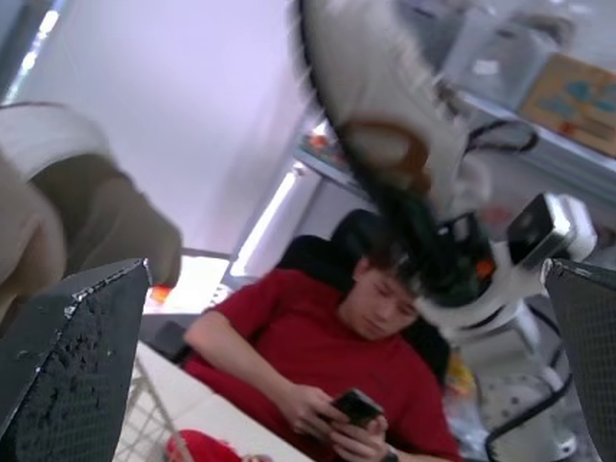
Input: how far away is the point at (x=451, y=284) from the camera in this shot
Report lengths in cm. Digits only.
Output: 35.8
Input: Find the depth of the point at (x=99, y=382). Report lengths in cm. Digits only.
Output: 7.8
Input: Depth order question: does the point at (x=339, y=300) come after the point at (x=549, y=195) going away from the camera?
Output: yes
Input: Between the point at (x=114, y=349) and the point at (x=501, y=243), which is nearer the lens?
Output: point at (x=114, y=349)
